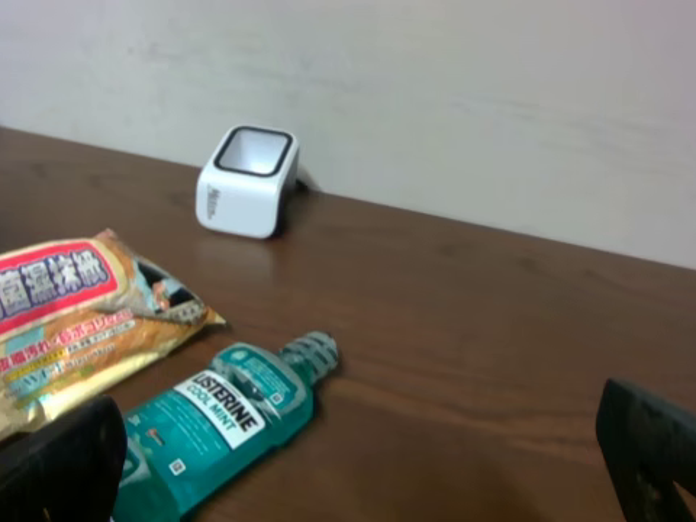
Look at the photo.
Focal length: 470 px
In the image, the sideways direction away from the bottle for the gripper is right.
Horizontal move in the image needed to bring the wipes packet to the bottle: right.
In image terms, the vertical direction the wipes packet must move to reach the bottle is down.
